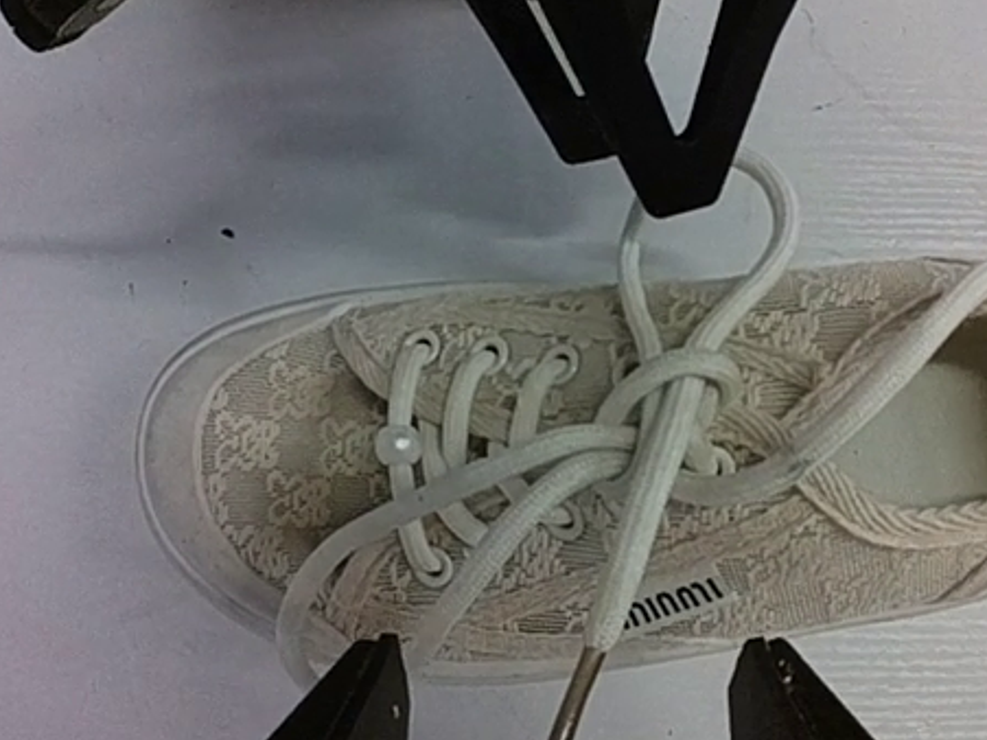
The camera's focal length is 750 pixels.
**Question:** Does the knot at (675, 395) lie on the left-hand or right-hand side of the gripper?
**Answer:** right

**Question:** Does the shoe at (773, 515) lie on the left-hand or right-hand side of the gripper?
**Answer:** right

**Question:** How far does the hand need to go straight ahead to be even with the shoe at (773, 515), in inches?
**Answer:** 1.0 inches

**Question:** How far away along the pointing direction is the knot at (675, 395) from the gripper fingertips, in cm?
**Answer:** 3.7 centimetres

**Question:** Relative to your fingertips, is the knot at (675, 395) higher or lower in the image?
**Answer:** higher

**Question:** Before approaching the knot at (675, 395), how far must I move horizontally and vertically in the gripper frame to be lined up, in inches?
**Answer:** right by 0.6 inches / up by 0.9 inches

